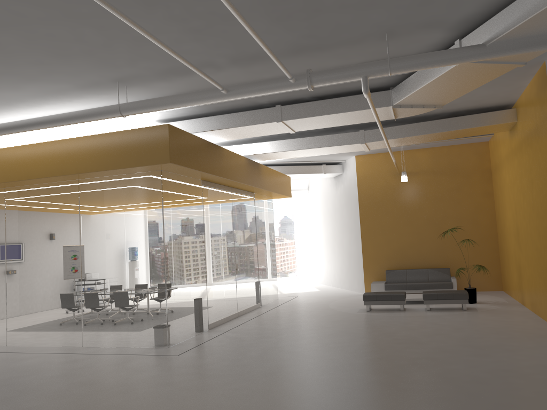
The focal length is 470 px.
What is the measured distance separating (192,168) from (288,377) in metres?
4.41

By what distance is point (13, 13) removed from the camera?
5254 millimetres

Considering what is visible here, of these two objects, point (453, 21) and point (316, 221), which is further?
point (316, 221)

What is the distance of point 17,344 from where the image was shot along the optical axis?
31.7 feet

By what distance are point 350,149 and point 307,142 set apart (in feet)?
3.67

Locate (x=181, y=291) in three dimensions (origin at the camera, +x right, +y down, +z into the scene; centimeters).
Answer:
(-179, 170, 928)

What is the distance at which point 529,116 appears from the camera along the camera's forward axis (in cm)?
905

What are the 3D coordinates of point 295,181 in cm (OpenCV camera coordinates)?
(97, -106, 2119)

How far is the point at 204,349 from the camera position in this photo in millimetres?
8308

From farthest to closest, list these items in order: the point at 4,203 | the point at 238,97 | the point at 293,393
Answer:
the point at 4,203 > the point at 238,97 > the point at 293,393

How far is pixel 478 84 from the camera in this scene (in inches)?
294

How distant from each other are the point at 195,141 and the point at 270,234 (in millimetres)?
6267

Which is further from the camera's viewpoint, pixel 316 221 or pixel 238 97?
pixel 316 221

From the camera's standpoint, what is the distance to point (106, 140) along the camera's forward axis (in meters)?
8.68

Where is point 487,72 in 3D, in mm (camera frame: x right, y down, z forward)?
(3153, -1943, 6963)

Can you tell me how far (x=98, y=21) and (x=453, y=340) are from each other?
7119mm

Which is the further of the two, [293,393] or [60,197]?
[60,197]

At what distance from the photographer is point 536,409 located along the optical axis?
4712mm

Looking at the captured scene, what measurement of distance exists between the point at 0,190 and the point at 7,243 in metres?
1.15

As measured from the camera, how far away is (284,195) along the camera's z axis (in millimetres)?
15095

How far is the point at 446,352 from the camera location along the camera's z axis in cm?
718

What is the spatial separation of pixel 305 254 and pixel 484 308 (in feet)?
36.9

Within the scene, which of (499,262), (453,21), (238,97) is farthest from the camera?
(499,262)
